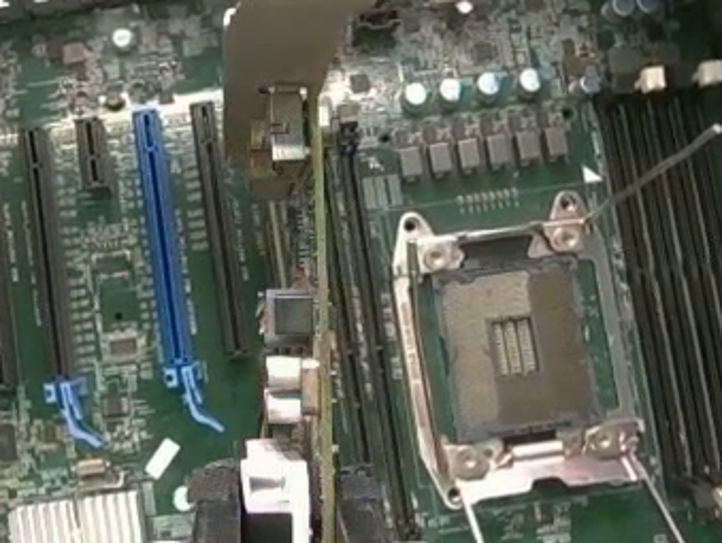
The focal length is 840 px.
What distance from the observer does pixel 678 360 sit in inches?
12.09

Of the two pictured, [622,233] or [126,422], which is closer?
[126,422]

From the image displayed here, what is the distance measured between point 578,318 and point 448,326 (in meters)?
0.046

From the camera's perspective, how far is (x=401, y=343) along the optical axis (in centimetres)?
29.9

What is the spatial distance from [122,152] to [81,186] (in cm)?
1.9

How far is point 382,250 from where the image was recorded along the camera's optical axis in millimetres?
300

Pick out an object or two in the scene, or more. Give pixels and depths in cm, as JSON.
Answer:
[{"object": "motherboard", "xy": [113, 337], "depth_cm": 28.6}]

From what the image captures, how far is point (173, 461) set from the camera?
0.286 meters

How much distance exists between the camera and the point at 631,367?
30.9 cm

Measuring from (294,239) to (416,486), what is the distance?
0.095 metres

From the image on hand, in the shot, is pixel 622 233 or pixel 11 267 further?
pixel 622 233

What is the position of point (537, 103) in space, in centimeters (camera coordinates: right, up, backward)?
(6.2, 6.1, -31.1)

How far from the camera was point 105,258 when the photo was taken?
0.943 feet

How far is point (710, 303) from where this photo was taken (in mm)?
311

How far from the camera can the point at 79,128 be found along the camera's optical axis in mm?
281

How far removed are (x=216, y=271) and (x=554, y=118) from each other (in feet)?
0.437

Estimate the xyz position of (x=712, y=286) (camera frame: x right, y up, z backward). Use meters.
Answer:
(0.122, -0.005, -0.315)
